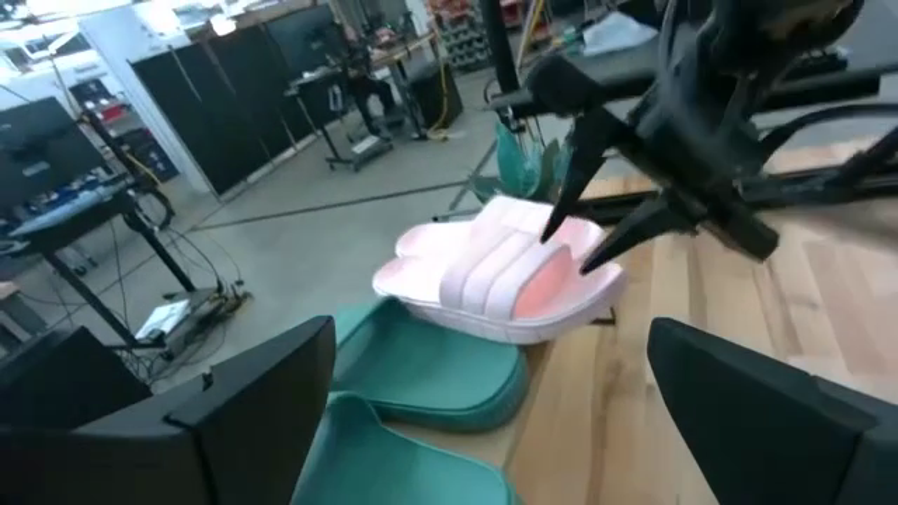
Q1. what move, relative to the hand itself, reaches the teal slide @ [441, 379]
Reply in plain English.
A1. That's 2.0 cm left, 15.3 cm down and 20.0 cm forward.

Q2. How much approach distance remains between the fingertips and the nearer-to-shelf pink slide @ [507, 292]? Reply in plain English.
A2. Roughly 22.5 cm.

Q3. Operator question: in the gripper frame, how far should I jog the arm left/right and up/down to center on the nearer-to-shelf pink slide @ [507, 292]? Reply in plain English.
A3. The in-plane displacement from the gripper axis to the nearer-to-shelf pink slide @ [507, 292] amounts to 3.1 cm right and 9.0 cm down.

